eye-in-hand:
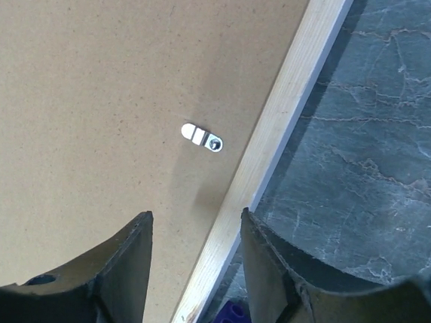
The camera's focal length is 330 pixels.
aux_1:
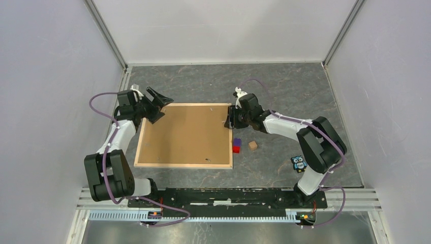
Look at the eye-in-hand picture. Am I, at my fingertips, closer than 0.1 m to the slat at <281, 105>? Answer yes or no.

Yes.

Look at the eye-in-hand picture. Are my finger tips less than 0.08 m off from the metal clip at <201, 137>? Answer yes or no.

Yes.

